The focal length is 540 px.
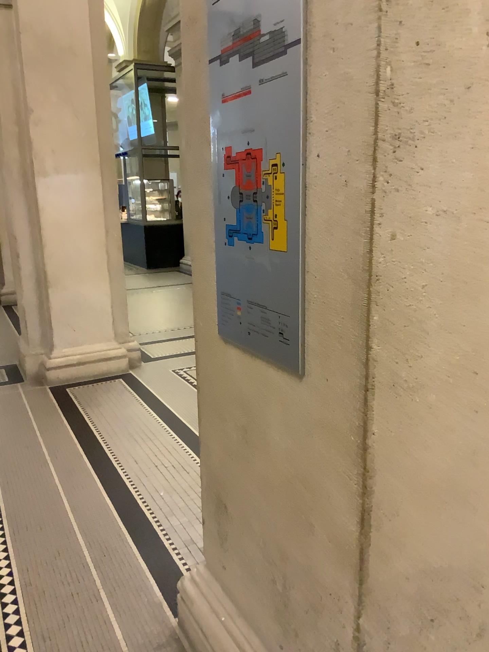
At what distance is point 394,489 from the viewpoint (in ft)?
3.70

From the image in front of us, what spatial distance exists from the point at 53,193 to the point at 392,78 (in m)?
4.01

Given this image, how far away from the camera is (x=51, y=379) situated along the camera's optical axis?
4668 millimetres

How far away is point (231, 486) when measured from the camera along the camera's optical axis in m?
1.66

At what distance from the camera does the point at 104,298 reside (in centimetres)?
486

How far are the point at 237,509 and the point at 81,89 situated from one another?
153 inches

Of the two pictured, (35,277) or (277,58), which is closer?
(277,58)

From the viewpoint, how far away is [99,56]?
4.44 m

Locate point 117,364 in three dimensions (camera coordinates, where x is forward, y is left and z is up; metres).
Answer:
(4.93, 1.15, -0.41)

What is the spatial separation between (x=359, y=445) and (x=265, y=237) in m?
0.51

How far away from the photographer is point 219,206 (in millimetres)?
1482

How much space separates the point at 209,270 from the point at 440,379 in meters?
0.74

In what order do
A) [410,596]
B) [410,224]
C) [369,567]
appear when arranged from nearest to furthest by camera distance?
[410,224]
[369,567]
[410,596]

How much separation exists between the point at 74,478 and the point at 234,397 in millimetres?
1960

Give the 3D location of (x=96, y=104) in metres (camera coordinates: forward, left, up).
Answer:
(4.50, 1.22, 1.78)

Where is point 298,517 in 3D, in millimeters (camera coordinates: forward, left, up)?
(1323, -133, -483)

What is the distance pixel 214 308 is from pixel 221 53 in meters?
0.67

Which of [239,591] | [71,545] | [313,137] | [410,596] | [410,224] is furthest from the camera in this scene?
[71,545]

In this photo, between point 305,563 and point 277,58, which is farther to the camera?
point 305,563

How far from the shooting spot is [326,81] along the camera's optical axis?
1015mm

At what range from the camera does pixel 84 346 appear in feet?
15.8

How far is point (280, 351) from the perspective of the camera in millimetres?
1278

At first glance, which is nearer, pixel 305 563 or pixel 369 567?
pixel 369 567
